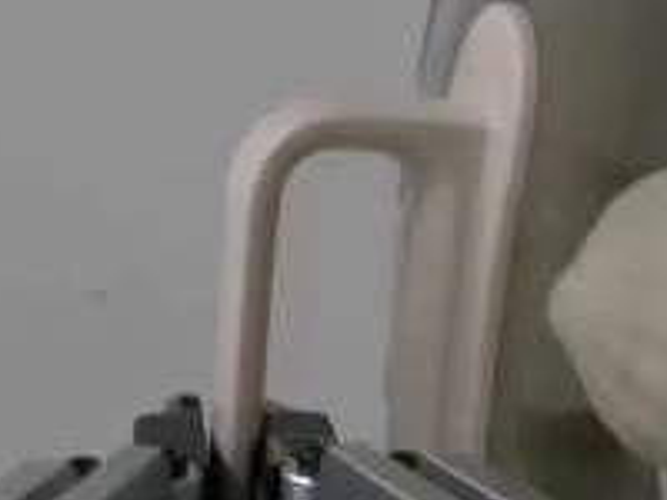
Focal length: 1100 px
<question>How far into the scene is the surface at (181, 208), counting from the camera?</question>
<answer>Roughly 51.4 cm</answer>
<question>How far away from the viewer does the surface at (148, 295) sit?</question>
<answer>Roughly 52.2 cm</answer>
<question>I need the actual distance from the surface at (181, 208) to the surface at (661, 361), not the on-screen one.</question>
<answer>Roughly 28.6 cm</answer>
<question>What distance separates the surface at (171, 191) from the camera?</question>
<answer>Roughly 51.1 cm</answer>
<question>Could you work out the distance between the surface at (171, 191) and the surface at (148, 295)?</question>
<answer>Roughly 5.2 cm</answer>
